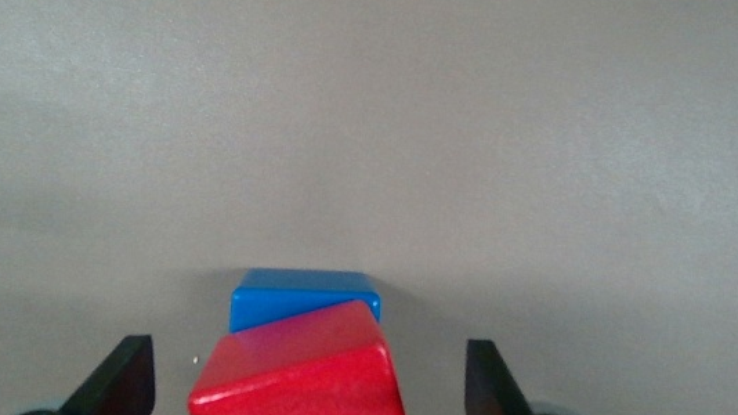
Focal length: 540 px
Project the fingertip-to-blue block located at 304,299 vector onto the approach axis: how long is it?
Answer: 0.018 meters.
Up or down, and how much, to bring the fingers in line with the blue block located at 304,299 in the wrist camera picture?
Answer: Up 0.010 meters.
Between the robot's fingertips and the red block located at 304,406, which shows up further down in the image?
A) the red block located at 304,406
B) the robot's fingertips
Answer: A) the red block located at 304,406
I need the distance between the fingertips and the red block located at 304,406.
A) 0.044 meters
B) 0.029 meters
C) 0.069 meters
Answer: B) 0.029 meters
